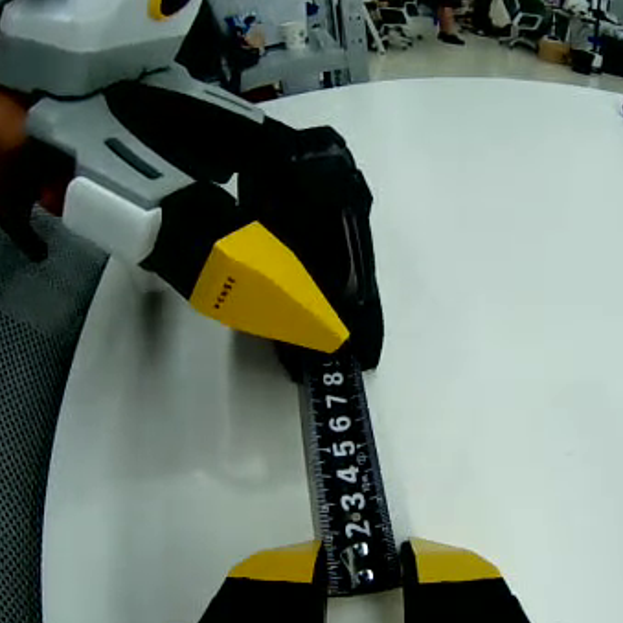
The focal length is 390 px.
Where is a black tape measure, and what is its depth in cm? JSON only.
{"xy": [351, 515], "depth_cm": 11.9}
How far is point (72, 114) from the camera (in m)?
0.088
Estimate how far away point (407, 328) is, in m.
0.177
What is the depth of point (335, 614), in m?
0.112
